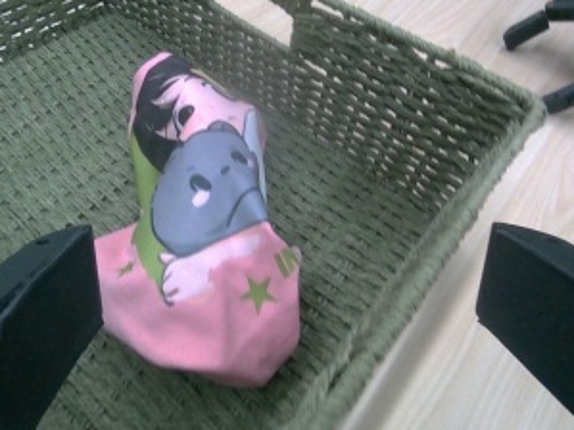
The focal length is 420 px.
the basket wall at 417,135 depth value ... 274 millimetres
the pouch at 200,221 camera distance ... 190 millimetres
the basket wall at 417,135 to the pouch at 200,221 straight line ... 158 millimetres
the spot at pixel 534,27 depth from viewpoint ... 444 millimetres
depth of the spot at pixel 217,404 ... 224 millimetres
est. distance the spot at pixel 217,404 to the spot at pixel 561,219 ... 293 millimetres
